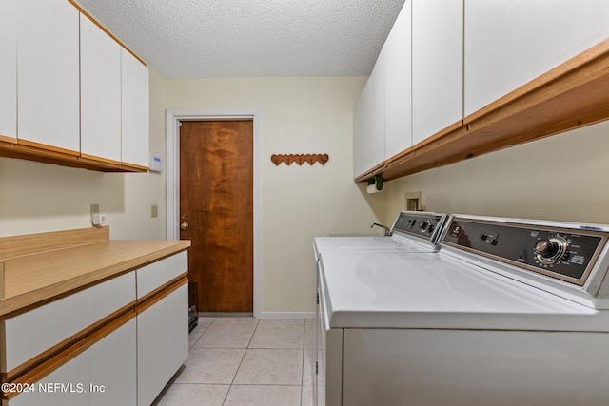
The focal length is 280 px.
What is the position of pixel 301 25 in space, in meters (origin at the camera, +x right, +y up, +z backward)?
(-0.02, 1.27, -1.99)

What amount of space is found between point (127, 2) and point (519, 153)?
2.33 m

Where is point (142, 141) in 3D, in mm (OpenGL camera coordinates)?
(-1114, 425, -1908)

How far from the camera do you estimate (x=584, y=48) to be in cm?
50

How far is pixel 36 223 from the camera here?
58.6 inches

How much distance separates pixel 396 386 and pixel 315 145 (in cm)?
242

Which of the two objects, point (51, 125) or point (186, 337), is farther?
point (186, 337)

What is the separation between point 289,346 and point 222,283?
103 cm

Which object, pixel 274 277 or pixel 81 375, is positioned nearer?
pixel 81 375

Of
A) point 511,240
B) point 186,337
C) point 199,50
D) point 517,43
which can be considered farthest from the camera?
point 199,50

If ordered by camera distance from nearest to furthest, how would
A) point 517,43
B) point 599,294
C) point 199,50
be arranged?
point 599,294, point 517,43, point 199,50

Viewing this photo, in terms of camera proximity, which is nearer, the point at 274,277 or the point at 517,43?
the point at 517,43

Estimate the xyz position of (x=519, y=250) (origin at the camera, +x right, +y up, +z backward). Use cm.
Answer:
(60, -13, -78)

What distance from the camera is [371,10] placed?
1849mm

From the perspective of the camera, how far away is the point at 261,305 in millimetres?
2816

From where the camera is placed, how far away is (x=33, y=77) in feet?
3.76

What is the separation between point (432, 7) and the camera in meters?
1.02

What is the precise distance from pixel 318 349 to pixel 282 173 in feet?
5.94

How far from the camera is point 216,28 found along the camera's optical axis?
6.60 ft

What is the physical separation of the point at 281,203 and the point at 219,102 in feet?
3.96

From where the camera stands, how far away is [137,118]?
6.09 feet

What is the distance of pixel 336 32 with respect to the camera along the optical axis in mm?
2078

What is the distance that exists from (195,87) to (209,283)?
203cm
